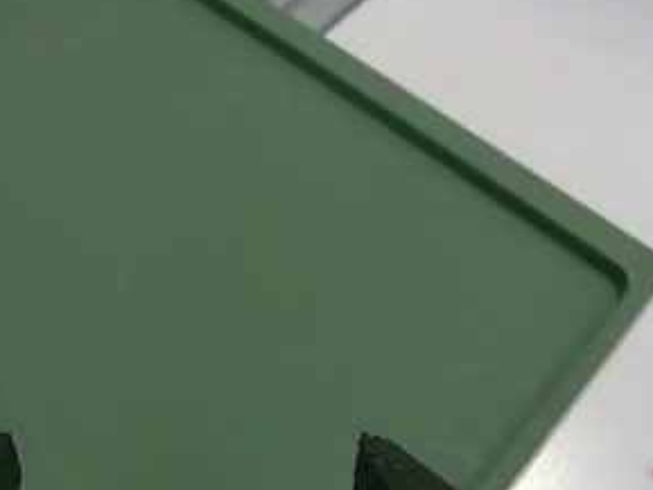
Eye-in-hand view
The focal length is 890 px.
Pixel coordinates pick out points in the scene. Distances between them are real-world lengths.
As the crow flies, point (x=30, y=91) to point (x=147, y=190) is 4.4 centimetres.
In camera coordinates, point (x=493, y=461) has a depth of 19.6 centimetres.
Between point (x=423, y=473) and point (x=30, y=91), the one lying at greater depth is point (x=30, y=91).
